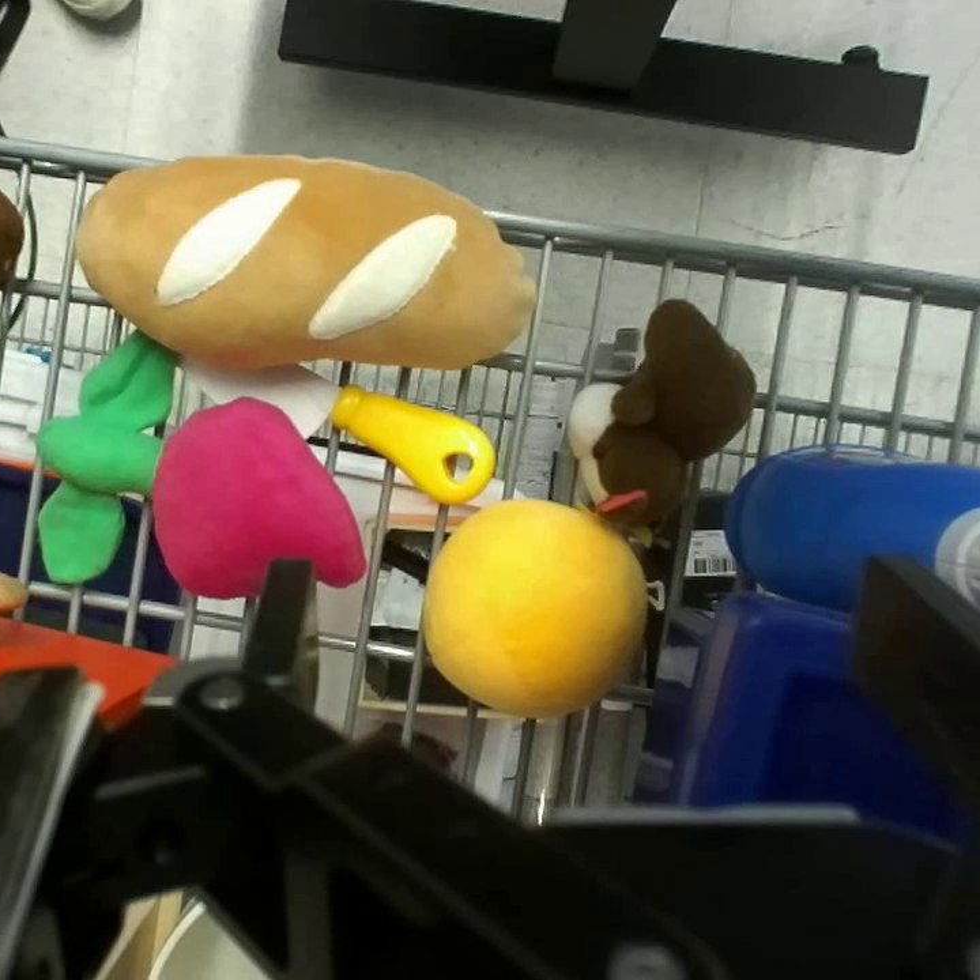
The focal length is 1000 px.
Longest visible extent of the plush bread loaf?

136 mm.

Of the two, the blue detergent bottle and the pink plush located at <244, 496>, which is closest to the camera?

The blue detergent bottle.

what depth is the yellow-handled toy at

323 mm.

